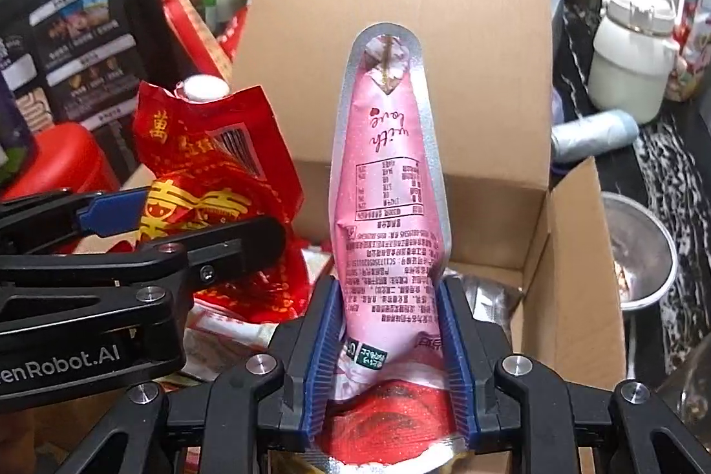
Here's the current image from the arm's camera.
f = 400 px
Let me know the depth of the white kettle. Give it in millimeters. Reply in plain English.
It's about 341 mm away.
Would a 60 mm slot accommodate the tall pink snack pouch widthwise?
Yes.
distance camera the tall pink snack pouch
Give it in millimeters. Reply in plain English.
Depth: 119 mm.
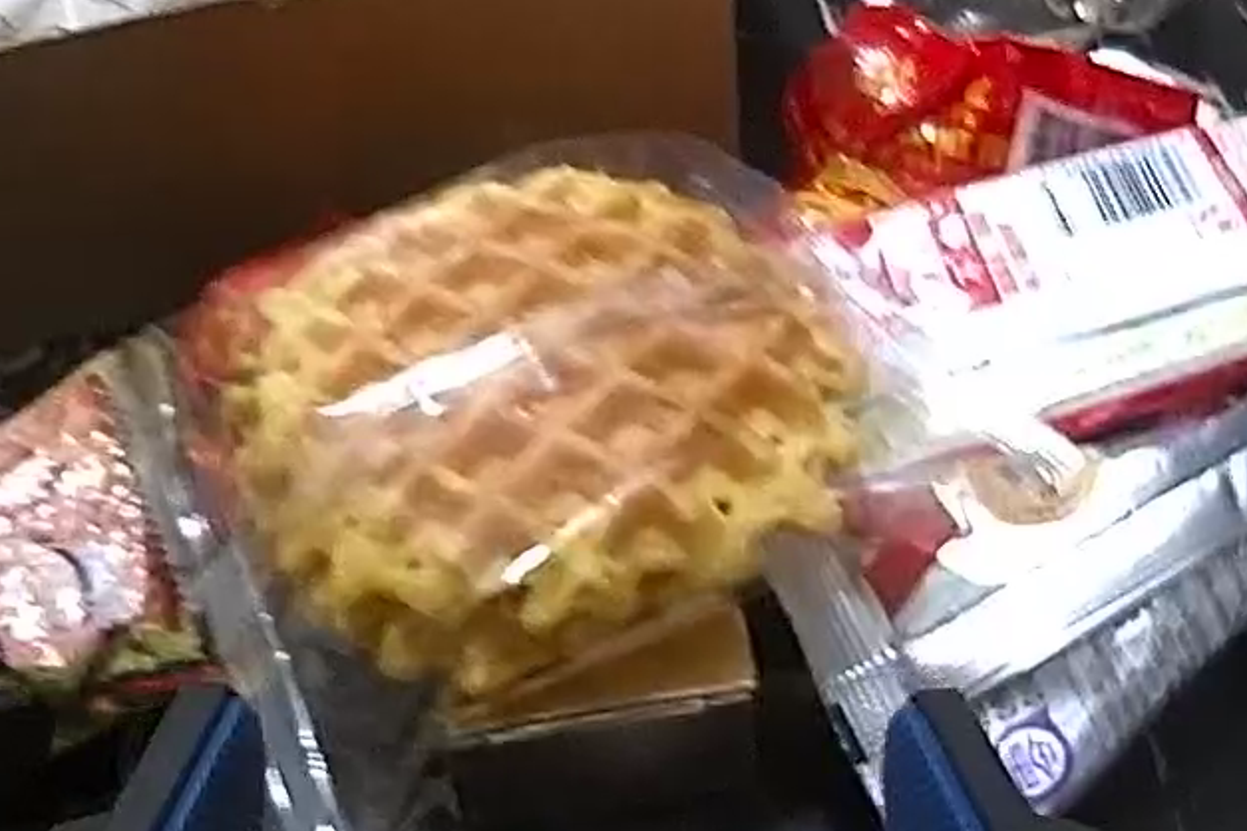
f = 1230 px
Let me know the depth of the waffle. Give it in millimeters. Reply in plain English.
It's about 160 mm away.
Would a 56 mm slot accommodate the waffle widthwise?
No.
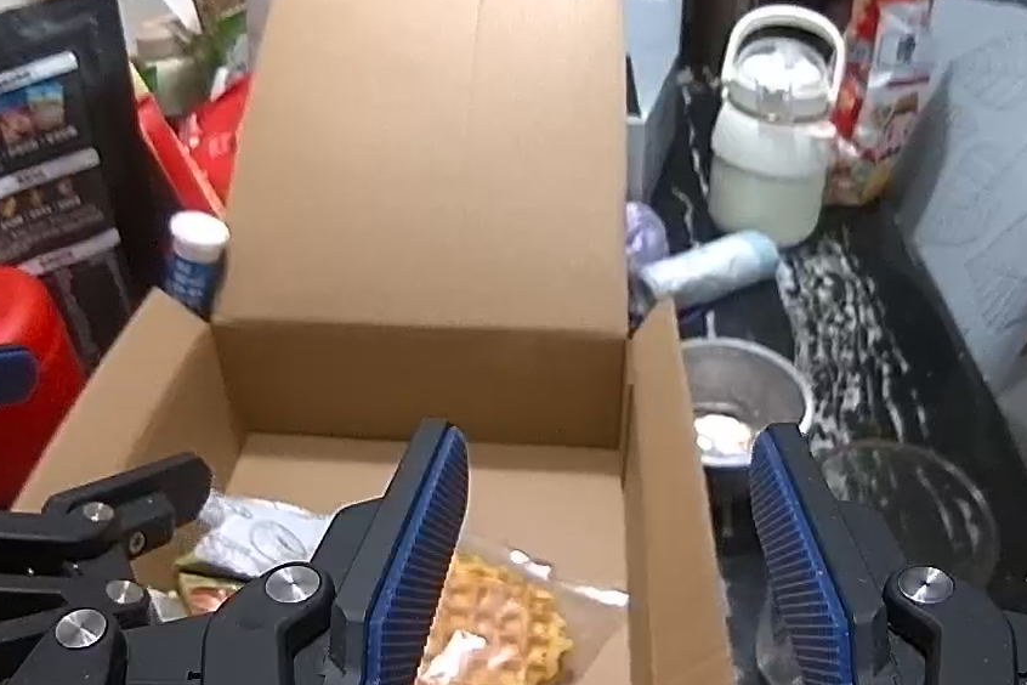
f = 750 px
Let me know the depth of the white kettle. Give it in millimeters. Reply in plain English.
It's about 548 mm away.
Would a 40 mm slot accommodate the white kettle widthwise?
No.
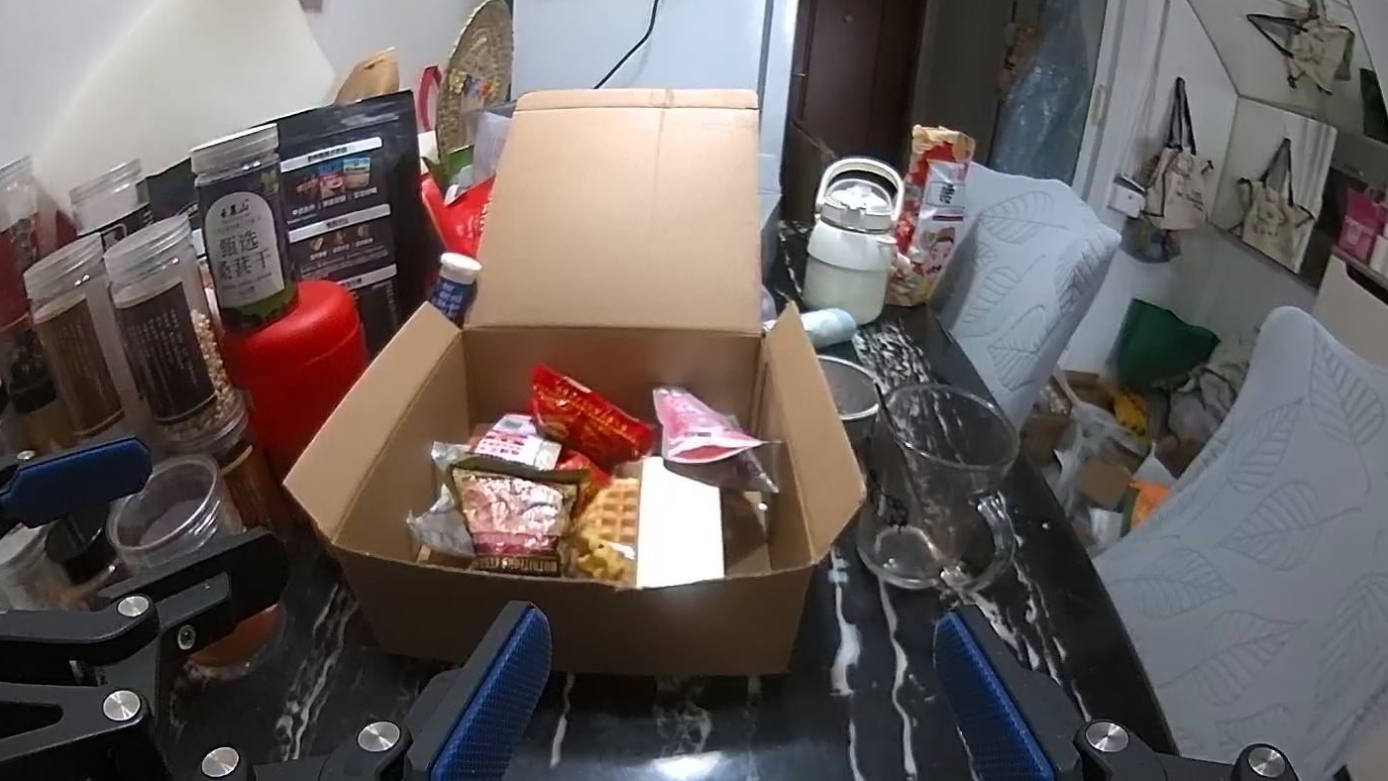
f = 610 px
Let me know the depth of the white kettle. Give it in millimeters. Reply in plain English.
It's about 632 mm away.
